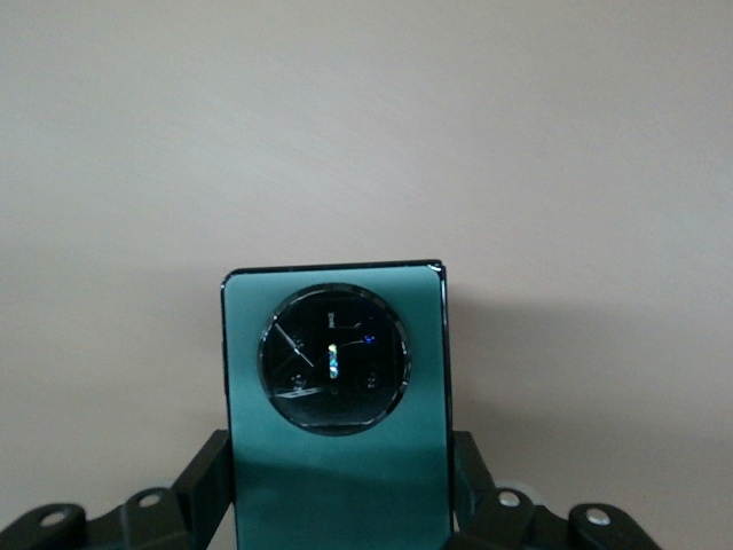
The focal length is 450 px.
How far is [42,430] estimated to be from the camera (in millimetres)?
222

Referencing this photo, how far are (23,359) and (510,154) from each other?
0.844 ft

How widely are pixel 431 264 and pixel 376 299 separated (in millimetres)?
19

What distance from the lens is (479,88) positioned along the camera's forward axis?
0.204m

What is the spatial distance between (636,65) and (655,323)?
0.397ft

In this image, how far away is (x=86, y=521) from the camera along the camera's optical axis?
10.9cm

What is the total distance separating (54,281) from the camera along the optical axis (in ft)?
0.704

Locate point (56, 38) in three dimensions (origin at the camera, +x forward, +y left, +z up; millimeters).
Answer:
(203, 144, 111)

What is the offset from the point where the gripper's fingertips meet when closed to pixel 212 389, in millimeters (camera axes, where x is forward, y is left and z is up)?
(55, 68, 8)

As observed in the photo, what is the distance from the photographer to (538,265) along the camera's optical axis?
0.695ft

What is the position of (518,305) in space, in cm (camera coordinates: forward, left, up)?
(21.4, -7.1, -1.2)

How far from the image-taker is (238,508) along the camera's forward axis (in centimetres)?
13.2

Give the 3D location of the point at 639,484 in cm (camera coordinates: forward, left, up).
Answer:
(22.1, -13.5, -10.2)

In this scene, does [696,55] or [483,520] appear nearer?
[483,520]

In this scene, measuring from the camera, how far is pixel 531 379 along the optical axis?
21.7 centimetres

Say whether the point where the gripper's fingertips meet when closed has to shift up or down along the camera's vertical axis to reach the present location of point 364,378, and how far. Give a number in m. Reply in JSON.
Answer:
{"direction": "up", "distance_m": 0.035}

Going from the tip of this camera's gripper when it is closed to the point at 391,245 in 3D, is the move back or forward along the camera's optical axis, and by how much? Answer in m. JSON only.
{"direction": "forward", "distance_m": 0.047}

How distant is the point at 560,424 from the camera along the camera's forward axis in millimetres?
219

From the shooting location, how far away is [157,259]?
0.213m

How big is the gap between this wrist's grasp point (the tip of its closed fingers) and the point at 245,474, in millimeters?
43

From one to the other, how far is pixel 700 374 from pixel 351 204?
0.189 m

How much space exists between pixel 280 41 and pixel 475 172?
108mm

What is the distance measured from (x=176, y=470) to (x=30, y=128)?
18.0 centimetres

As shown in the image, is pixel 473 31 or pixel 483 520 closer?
pixel 483 520
